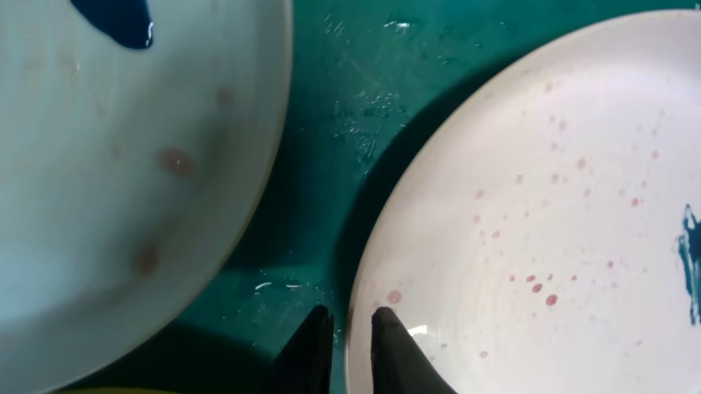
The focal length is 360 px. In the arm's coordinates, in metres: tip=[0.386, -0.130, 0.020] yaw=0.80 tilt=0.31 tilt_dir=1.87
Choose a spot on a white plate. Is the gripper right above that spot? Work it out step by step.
White plate: at (549, 186)
Where the gripper would land: (339, 287)
Gap right in the picture ~ 0.066 m
Gap up in the picture ~ 0.035 m
Picture right, in the arm's axes = (cos(yaw), sin(yaw)) = (cos(0.80), sin(0.80)) = (0.697, 0.717)
Picture up, in the arm's axes = (-sin(yaw), cos(yaw)) = (-0.717, 0.697)
Move = gap right * picture right + gap up * picture up = 0.066 * (0.697, 0.717) + 0.035 * (-0.717, 0.697) = (0.021, 0.072) m
Goal = tip + move = (0.386, -0.130) + (0.021, 0.072) = (0.407, -0.058) m
Distance to move = sqrt(0.021**2 + 0.072**2) = 0.075 m
Lined up (within 0.02 m)? 0.075 >= 0.02, so no
